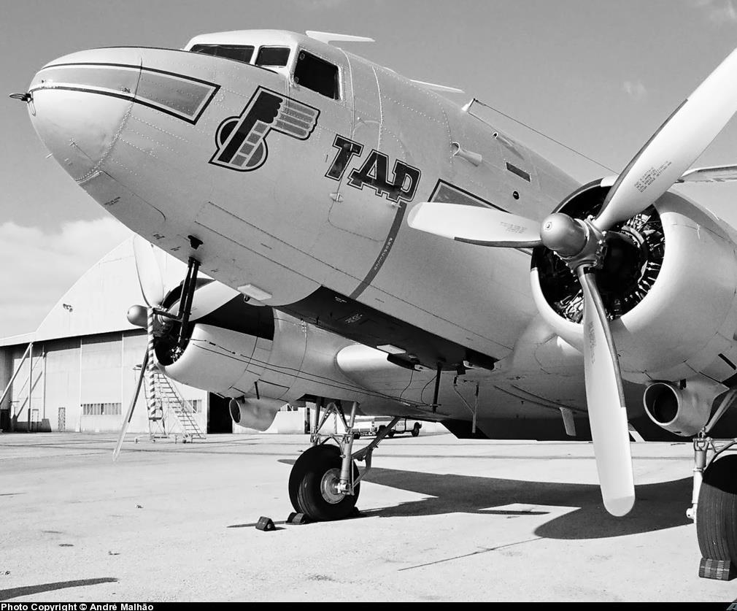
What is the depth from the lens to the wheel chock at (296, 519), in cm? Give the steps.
Opposite edges: (285, 521), (310, 521)
Physical size across the view: about 32.7 cm
Size in pixels = 310 - 285 = 25 px
Focal length: about 690 px
Depth = focal length * physical size / size in pixels = 690 * 32.7 / 25 = 902.5 cm
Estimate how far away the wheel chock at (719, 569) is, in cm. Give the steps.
Opposite edges: (698, 568), (736, 572)
Physical size across the view: about 32.3 cm
Size in pixels = sqrt((736 - 698)^2 + (572 - 568)^2) = 38 px
Depth = focal length * physical size / size in pixels = 690 * 32.3 / 38 = 586.5 cm
